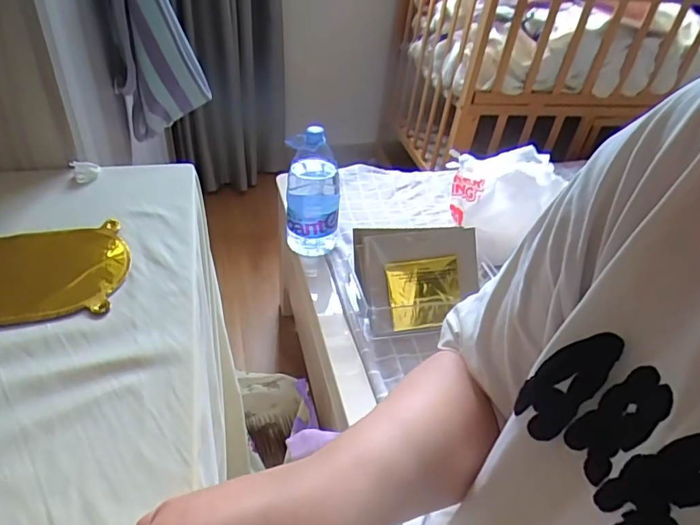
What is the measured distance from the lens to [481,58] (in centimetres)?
125.2

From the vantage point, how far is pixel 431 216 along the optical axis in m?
1.11

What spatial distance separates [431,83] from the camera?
5.141 feet

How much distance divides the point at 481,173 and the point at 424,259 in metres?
0.24

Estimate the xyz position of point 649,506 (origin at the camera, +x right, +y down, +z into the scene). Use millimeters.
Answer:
(126, 104, 222)

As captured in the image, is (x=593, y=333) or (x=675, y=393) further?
(x=593, y=333)

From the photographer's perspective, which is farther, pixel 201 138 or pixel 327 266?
pixel 201 138

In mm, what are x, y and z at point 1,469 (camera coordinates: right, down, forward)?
(-200, 119, 272)

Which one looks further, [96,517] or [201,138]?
[201,138]

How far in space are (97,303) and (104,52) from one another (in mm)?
540

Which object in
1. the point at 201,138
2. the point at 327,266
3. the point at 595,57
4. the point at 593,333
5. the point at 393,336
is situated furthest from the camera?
the point at 201,138

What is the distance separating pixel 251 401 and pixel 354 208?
1.534 feet

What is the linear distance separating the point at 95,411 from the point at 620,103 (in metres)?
1.54

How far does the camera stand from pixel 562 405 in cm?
25.9

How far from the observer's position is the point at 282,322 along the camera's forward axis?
1.40 metres

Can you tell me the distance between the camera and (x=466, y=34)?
4.259ft

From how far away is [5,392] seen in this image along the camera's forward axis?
1.013 feet

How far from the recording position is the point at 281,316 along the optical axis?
4.635 ft

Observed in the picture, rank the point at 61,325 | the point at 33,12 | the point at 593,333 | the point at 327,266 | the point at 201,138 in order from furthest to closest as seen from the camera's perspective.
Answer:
1. the point at 201,138
2. the point at 327,266
3. the point at 33,12
4. the point at 61,325
5. the point at 593,333

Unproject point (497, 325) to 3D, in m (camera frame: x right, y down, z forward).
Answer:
(0.097, 0.041, 0.338)

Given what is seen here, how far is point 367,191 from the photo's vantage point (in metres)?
1.18

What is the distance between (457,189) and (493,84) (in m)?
0.45

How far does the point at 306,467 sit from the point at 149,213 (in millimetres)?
333
